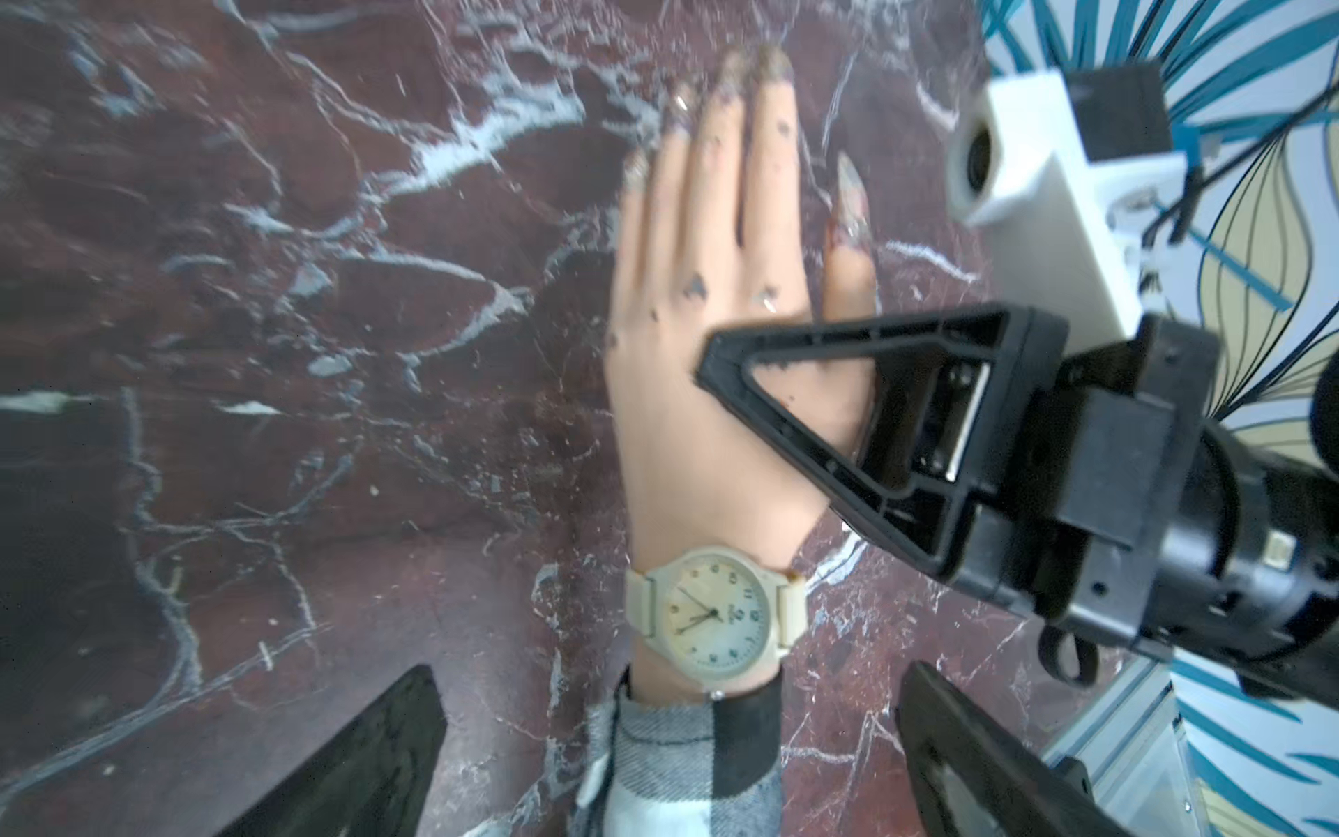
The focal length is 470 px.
width of the watch in scene (inches):
2
the watch/the desk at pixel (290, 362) farther from lens:
desk
3D distance between the desk and the watch at pixel (713, 616) (inches):
7
